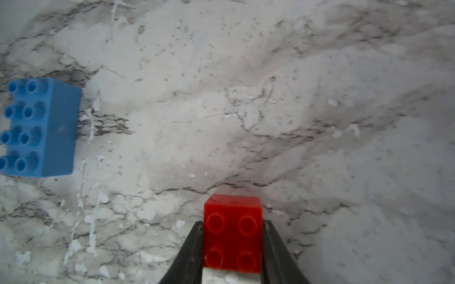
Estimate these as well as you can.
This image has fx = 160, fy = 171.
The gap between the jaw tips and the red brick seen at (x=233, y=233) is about 0.015 meters.
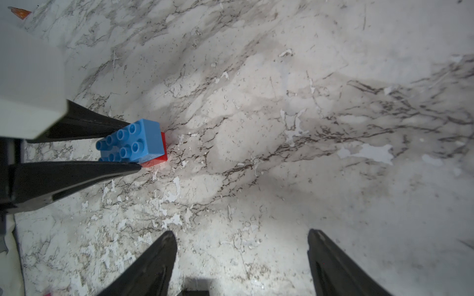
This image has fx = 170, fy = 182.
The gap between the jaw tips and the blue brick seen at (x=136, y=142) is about 0.117 meters.
